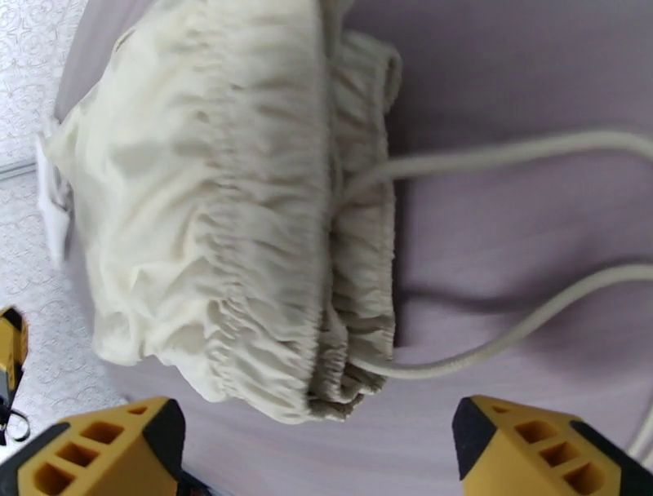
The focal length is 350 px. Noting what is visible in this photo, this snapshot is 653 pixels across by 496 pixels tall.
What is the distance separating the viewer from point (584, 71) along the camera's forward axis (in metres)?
0.066

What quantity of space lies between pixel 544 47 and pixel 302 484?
300 millimetres

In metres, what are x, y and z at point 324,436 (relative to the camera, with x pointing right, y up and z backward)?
(-0.001, -0.110, -0.184)

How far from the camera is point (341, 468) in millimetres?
185

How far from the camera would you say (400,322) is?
0.132 metres

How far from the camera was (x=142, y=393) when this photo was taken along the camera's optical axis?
0.438 metres

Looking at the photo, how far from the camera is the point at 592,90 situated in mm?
66

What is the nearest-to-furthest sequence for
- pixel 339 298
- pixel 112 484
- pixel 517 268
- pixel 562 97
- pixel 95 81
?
pixel 112 484, pixel 562 97, pixel 517 268, pixel 339 298, pixel 95 81

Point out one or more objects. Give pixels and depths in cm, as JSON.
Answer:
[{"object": "waistband", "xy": [269, 269], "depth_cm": 10.3}]

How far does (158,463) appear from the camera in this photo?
0.230 ft

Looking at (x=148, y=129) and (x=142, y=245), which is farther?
(x=142, y=245)

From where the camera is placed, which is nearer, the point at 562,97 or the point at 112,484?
the point at 112,484

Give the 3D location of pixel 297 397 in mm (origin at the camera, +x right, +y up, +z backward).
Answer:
(-9, -47, -105)

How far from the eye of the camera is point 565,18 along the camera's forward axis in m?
0.062

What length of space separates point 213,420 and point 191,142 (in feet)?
0.886

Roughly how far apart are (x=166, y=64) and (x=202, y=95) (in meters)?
0.025

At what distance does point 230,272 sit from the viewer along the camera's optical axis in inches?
4.34

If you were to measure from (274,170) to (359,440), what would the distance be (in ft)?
0.489
